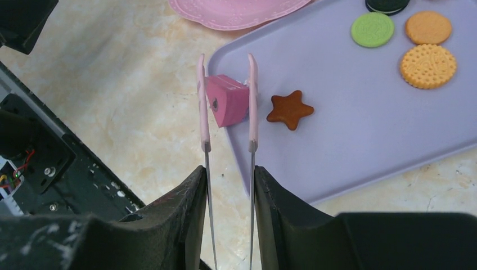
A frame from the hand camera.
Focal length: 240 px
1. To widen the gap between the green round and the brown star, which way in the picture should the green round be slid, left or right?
right
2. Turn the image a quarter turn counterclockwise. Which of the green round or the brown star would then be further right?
the brown star
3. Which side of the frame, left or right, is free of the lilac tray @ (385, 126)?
left
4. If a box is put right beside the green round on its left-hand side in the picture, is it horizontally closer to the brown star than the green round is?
yes
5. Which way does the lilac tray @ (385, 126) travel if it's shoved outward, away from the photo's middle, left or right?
right
